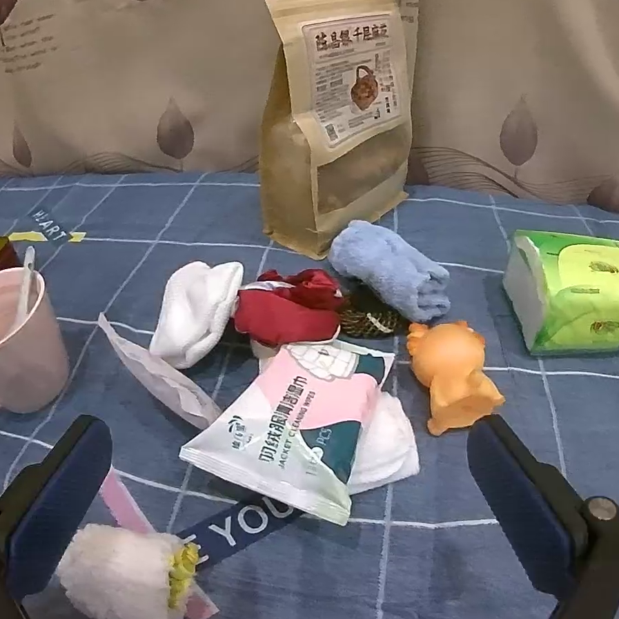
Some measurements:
If a detector's box slid from the green tissue pack onto the wipes packet near (x=286, y=441) by mistake, did it slide left or right?
Left
After swapping the green tissue pack with the wipes packet near (x=286, y=441), is the wipes packet near (x=286, y=441) on the right or left side of the green tissue pack, as seen by the camera?
Right
Turn the image a quarter turn anticlockwise: which of the wipes packet near (x=286, y=441) or the green tissue pack is then nearer the left-hand edge?
The green tissue pack
